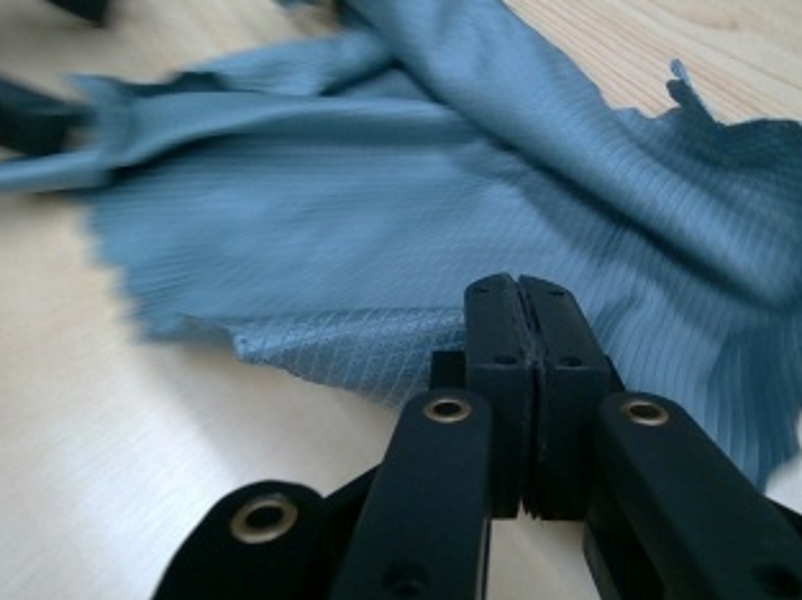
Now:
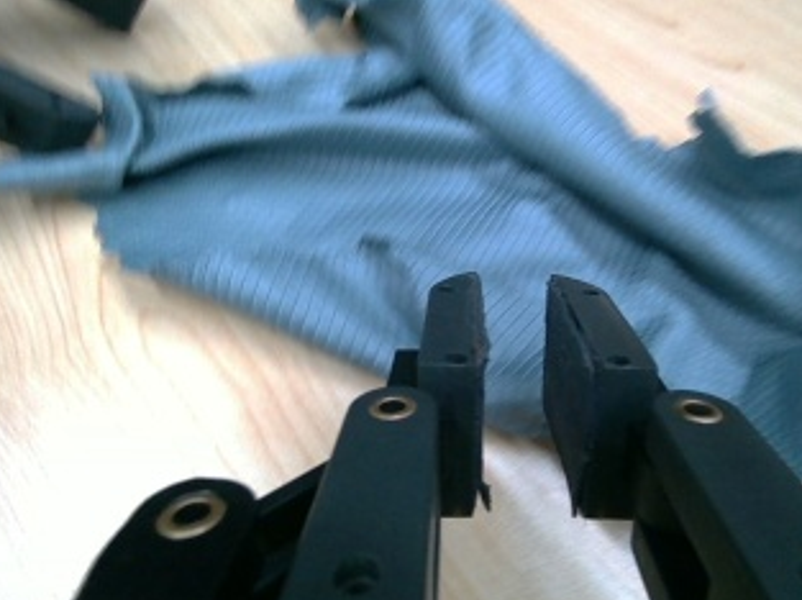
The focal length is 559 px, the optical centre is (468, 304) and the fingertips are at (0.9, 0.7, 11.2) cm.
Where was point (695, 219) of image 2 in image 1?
[665, 195]
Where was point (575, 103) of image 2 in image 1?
[546, 78]
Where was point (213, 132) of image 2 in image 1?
[194, 123]
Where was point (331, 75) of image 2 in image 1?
[306, 61]
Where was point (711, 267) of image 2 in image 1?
[681, 244]
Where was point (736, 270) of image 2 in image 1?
[706, 246]
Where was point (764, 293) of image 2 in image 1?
[735, 269]
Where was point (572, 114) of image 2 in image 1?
[543, 89]
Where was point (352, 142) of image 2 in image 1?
[328, 128]
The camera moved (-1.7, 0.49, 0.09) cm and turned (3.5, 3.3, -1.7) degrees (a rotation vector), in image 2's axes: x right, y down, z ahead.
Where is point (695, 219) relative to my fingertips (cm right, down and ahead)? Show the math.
Match in image 1: (665, 195)
Lens distortion: small
With the camera's turn undone = (665, 195) rotated by (-3.5, -3.3, 1.7) degrees = (630, 237)
Parallax in x = 630 − 695 = -65 px
Pixels from centre = 630 − 468 = 162 px
Depth = (focal length × move right − pixels from centre × move ahead) ÷ parallax = (559 × (-1.7) − 162 × 0.09) ÷ (-65) = (-950.3 − 14.58) ÷ (-65) = -964.88 ÷ (-65) = 14.8 cm
Right of the camera = (x − centre x) × depth ÷ focal length = (695 − 468) × 14.8 ÷ 559 = 6.0 cm
Down from the camera = (y − centre y) × depth ÷ focal length = (219 − 304) × 14.8 ÷ 559 = -2.3 cm
Offset = (right, down, depth) − fingertips = (6.0, -2.3, 14.8) − (0.9, 0.7, 11.2) = (5.1, -3.0, 3.6) cm
If I closed now, would that point be between the fingertips? no
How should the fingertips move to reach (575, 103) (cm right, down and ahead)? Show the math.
Match in image 1: (546, 78)
Lens distortion: small
With the camera's turn undone = (546, 78) rotated by (-3.5, -3.3, 1.7) degrees = (518, 120)
Parallax in x = 518 − 575 = -57 px
Pixels from centre = 518 − 468 = 50 px
Depth = (focal length × move right − pixels from centre × move ahead) ÷ parallax = (559 × (-1.7) − 50 × 0.09) ÷ (-57) = (-950.3 − 4.5) ÷ (-57) = -954.8 ÷ (-57) = 16.8 cm
Right of the camera = (x − centre x) × depth ÷ focal length = (575 − 468) × 16.8 ÷ 559 = 3.2 cm
Down from the camera = (y − centre y) × depth ÷ focal length = (103 − 304) × 16.8 ÷ 559 = -6.0 cm
Offset = (right, down, depth) − fingertips = (3.2, -6.0, 16.8) − (0.9, 0.7, 11.2) = (2.3, -6.7, 5.6) cm
If I closed now, would that point be between the fingertips? no
